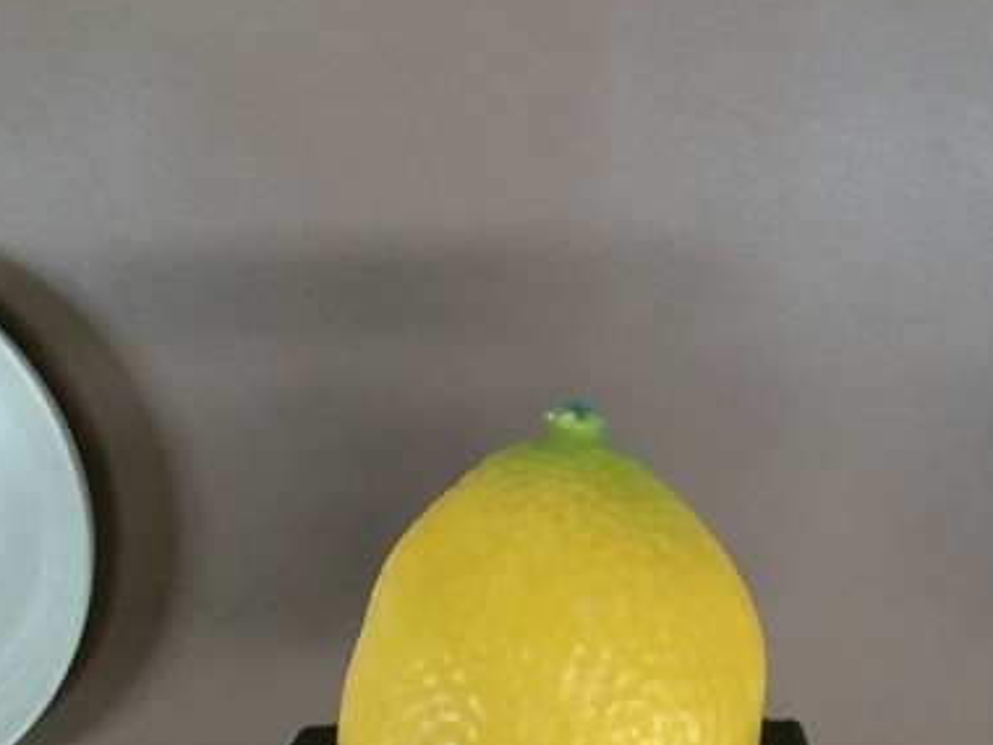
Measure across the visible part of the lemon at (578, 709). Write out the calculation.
Real size ≈ 5.7 cm
Endpoints: (343, 709), (761, 709)
Size in the image = 761 - 343 = 418 px
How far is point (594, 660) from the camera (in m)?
0.123
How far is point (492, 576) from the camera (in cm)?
13.1
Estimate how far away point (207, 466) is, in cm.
34.1
